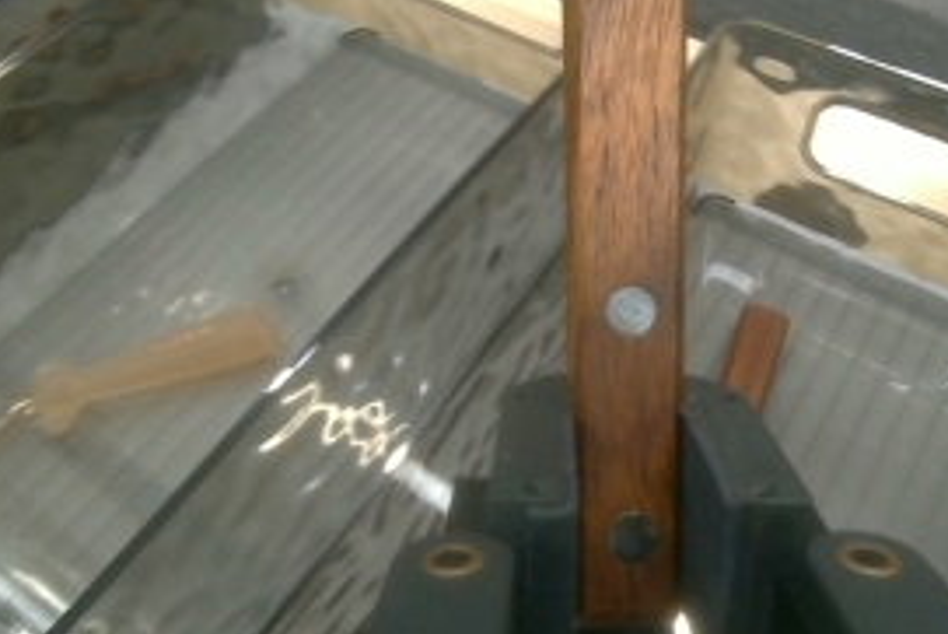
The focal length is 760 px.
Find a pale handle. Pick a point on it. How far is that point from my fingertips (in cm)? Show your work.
Where the fingertips would meet: at (611, 430), depth ≈ 11.2 cm
Pale handle: at (229, 341), depth ≈ 25.4 cm
Ahead = object depth − fingertip depth = 25.4 − 11.2 = 14.2 cm
Right of the fingertips ≈ -11.7 cm
Down from the fingertips ≈ -2.1 cm
Total distance = √(ahead² + right² + down²) = √(14.2² + (-11.7)² + (-2.1)²) = 18.5 cm
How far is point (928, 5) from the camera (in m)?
1.402
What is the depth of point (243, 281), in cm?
28.4
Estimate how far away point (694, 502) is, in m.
0.083
